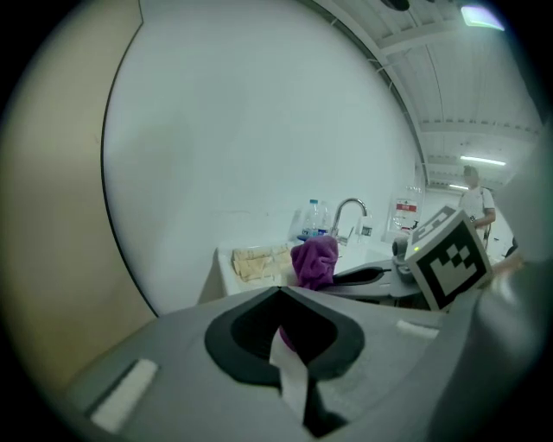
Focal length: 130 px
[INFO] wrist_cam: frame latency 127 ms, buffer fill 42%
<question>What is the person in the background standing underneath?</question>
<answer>A ceiling with lit lights</answer>
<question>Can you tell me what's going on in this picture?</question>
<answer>A fisheye view shows a gripper in front of a white sink area with a curved faucet, bottles, a purple cloth and a black-and-white marker cube, with a person standing in the background.</answer>
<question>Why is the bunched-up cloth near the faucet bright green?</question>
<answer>It's purple, not green.</answer>
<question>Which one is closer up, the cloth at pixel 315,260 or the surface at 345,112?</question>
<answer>the cloth at pixel 315,260</answer>
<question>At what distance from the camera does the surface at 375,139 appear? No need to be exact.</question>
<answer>0.78m</answer>
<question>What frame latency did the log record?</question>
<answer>The log recorded a frame latency of 127 ms.</answer>
